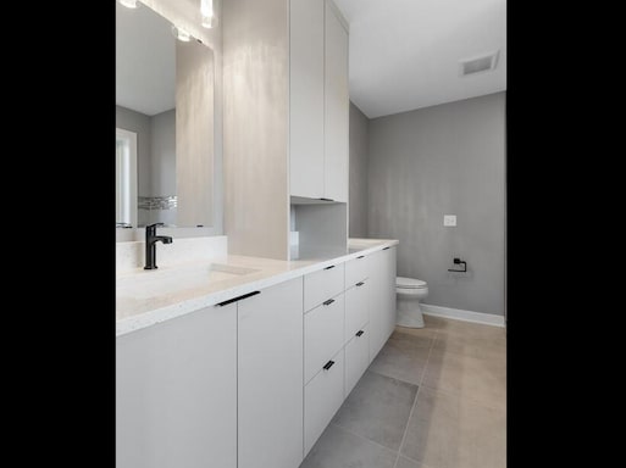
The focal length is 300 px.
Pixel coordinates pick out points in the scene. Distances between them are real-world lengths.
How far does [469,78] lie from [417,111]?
65cm

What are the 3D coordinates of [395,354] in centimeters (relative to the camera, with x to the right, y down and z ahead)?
(63, 91, 224)

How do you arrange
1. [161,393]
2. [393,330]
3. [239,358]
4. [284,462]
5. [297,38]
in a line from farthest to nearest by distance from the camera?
[393,330] > [297,38] > [284,462] > [239,358] > [161,393]

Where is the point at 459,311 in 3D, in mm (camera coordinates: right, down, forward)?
(1497, 793, 3038)

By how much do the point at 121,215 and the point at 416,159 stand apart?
290cm

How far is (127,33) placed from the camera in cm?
116

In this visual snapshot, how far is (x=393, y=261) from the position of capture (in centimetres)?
245

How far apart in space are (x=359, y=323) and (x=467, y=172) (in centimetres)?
212

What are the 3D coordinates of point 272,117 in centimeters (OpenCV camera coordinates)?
(-19, -55, 140)

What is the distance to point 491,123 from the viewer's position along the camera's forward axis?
114 inches

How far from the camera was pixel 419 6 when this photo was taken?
1811 millimetres

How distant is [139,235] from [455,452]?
1658mm

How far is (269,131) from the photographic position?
55.4 inches

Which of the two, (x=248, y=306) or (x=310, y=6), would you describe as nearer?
(x=248, y=306)

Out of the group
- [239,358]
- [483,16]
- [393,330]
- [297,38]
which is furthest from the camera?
[393,330]

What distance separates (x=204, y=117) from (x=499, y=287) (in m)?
2.98

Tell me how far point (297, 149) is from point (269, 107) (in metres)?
0.23

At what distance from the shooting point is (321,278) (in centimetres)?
131

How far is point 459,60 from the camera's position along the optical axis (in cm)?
236

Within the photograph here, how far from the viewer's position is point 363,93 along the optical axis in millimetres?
2927

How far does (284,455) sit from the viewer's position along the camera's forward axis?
106 cm

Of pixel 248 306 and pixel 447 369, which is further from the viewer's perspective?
pixel 447 369
